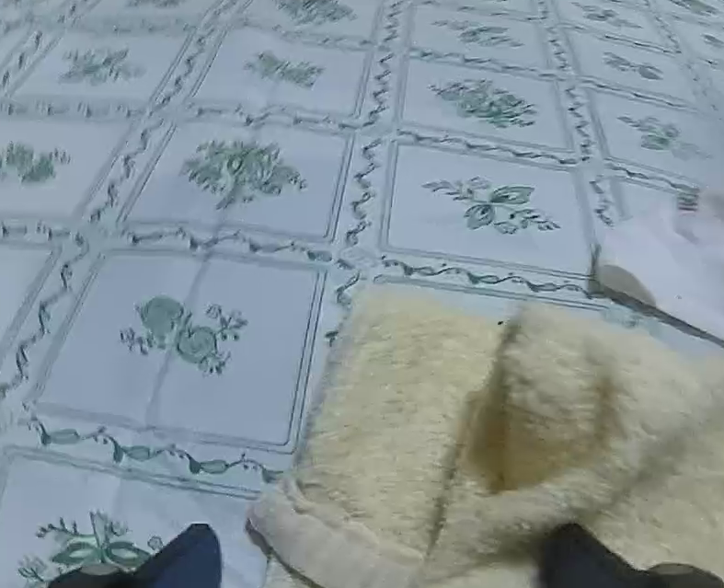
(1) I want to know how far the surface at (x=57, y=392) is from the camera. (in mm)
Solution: Depth: 197 mm.
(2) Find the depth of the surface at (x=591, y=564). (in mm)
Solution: About 111 mm.
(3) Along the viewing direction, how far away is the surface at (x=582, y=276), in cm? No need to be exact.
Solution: Roughly 25 cm.
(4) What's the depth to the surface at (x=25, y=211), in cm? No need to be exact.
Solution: Around 25 cm.
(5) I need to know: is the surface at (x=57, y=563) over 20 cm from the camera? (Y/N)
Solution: N
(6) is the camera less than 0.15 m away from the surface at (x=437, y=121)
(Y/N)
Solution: N
